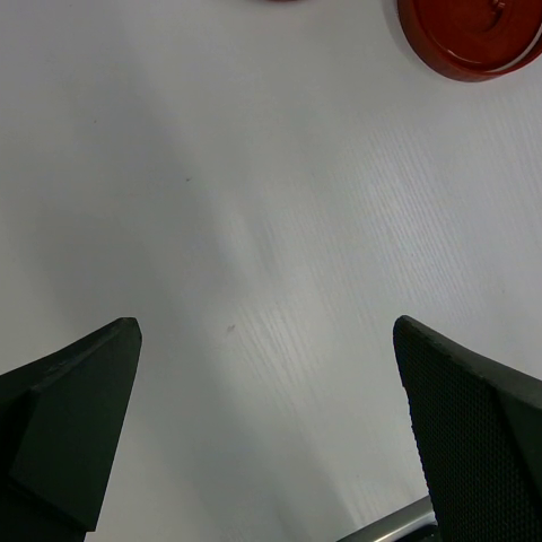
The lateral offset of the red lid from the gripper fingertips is 144 mm right.
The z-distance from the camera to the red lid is 303 mm.
